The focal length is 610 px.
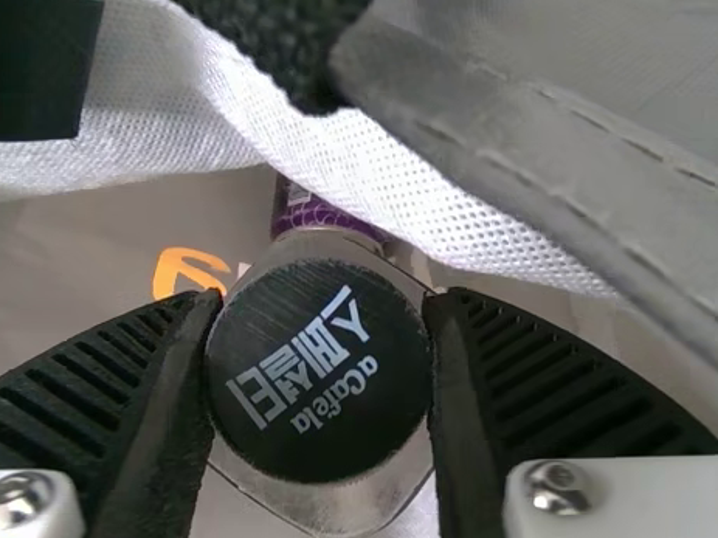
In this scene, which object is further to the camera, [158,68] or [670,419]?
[158,68]

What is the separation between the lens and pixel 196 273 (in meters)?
0.290

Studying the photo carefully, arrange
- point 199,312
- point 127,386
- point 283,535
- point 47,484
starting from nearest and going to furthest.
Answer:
point 47,484 < point 127,386 < point 199,312 < point 283,535

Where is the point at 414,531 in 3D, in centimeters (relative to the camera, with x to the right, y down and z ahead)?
(2.4, 11.3, 26.1)

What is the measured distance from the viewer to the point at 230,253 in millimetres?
299

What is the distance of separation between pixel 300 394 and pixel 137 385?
2.5cm

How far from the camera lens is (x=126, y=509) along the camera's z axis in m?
0.069

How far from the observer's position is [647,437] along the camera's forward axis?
0.247 ft

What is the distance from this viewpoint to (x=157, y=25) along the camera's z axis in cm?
9.4

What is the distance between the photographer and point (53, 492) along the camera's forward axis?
63 millimetres

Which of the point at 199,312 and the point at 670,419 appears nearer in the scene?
the point at 670,419

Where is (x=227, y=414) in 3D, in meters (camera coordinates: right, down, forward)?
(-0.022, 0.024, 0.101)

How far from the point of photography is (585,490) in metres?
0.062

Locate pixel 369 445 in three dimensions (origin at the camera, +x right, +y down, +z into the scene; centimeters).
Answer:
(0.2, 2.9, 10.0)

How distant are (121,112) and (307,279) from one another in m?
0.044

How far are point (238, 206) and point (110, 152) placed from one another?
0.200 meters

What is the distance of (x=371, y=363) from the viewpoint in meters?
0.099

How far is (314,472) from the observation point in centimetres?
10.1

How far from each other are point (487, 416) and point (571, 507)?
2.1 cm

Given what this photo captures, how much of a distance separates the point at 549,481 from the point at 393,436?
0.131 feet

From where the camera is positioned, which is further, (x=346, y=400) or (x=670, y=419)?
(x=346, y=400)

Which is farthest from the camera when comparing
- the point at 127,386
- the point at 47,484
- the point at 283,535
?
the point at 283,535

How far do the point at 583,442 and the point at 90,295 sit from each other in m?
0.245
